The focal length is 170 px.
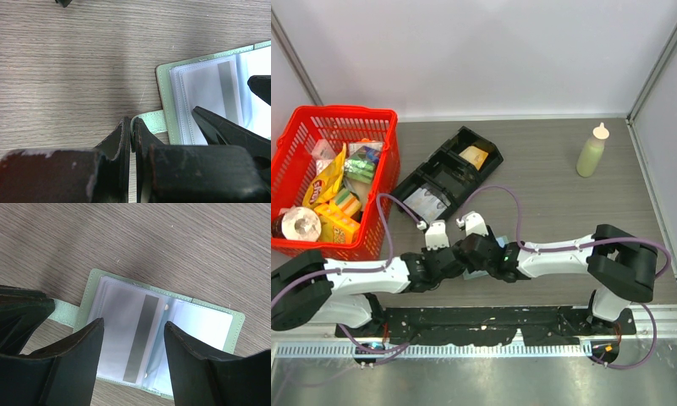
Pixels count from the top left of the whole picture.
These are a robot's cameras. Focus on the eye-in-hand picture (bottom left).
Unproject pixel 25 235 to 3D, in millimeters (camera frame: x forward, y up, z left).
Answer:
(156, 66, 106)

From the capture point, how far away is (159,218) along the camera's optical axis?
0.159 metres

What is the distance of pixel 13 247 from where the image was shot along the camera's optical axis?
156 mm

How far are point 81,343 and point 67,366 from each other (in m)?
0.019

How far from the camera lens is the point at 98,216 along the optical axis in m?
0.157

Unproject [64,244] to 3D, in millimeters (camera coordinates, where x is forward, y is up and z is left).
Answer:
(158, 58, 69)

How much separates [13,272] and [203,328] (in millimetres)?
195

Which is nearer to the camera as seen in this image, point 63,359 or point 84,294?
point 63,359

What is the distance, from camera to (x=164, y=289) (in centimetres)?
16.4

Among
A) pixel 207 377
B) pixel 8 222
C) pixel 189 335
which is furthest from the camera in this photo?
pixel 8 222

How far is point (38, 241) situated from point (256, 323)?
232 mm

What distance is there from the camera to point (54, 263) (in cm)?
15.9

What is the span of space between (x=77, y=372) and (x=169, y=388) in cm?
11.8

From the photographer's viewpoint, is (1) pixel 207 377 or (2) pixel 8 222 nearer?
(1) pixel 207 377

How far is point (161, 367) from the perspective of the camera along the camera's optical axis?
167 mm

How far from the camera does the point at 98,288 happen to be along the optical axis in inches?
6.38

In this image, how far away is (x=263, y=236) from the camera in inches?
6.46
